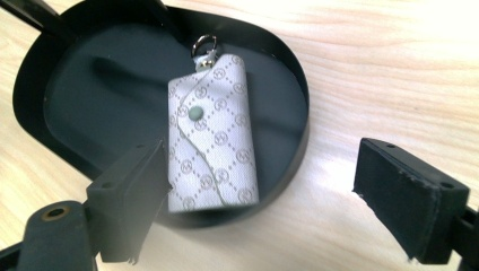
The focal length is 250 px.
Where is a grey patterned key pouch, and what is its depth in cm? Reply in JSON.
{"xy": [211, 166], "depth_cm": 15.8}
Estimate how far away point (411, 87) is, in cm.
16.0
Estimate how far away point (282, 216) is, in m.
0.158
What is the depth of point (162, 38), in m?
0.239
